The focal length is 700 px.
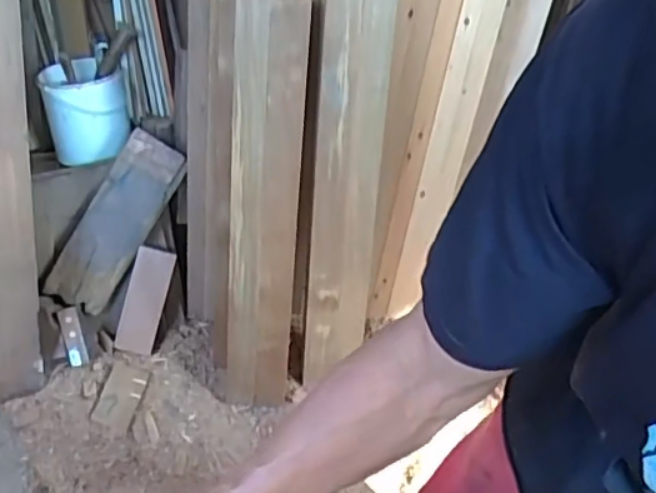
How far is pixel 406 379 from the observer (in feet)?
1.544

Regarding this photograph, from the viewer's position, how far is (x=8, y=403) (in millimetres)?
1277

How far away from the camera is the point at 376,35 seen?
3.969ft

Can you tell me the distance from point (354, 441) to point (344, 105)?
0.829m

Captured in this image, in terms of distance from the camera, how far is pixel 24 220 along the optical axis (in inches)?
47.74

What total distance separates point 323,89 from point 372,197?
26.1cm

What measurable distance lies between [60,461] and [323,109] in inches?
31.15

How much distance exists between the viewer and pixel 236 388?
135.9 cm

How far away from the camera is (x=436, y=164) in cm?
137.5

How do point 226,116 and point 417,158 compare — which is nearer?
point 226,116

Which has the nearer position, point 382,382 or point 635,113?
point 635,113

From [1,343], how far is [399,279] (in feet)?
2.634

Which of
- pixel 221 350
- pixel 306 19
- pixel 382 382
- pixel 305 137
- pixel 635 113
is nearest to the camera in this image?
pixel 635 113

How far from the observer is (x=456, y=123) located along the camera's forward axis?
1.335 m

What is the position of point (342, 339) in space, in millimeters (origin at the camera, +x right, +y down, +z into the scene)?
(30, 187, 1411)

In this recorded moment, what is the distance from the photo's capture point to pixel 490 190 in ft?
1.153

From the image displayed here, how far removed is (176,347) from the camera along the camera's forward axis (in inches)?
56.64

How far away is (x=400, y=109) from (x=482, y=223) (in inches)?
38.51

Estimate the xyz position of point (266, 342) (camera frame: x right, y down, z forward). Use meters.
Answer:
(-0.115, 0.180, 1.311)

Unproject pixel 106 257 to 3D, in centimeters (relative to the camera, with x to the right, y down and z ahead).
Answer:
(-45.5, 2.2, 141.3)

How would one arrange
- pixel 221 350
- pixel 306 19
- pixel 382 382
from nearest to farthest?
pixel 382 382, pixel 306 19, pixel 221 350

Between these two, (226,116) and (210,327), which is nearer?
(226,116)

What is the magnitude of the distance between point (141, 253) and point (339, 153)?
0.452m
